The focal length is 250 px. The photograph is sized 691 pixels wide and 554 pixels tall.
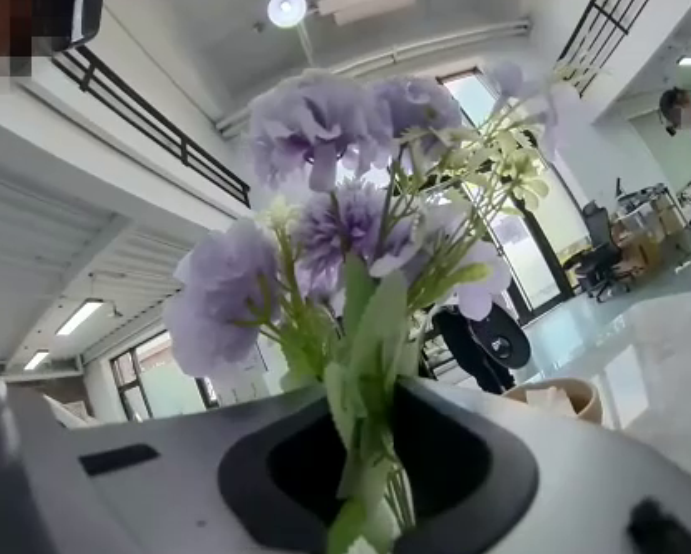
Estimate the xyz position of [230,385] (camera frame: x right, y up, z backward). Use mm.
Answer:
(-1494, -1383, -3051)

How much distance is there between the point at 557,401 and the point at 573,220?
429.3 centimetres

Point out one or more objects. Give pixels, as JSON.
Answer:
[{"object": "blooms", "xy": [349, 197]}, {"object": "green stems", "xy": [367, 469]}]

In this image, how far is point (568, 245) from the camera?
291.4 centimetres

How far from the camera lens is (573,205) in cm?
292.9

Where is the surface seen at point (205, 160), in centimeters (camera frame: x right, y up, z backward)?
(-184.3, 143.8, -287.7)

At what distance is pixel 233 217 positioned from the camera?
2.694 m

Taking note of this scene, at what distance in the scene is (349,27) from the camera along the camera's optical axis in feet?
10.540

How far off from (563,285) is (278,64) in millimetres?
6113

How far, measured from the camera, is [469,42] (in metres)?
3.137

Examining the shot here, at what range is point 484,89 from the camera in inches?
139.48

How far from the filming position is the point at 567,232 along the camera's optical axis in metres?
2.938

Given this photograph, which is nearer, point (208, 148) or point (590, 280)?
point (590, 280)

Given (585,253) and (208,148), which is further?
(208,148)

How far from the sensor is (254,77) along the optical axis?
376.7 centimetres

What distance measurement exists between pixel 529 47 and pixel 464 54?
1.567 m

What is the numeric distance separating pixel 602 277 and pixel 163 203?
4736 mm

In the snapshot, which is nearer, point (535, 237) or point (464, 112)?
point (535, 237)
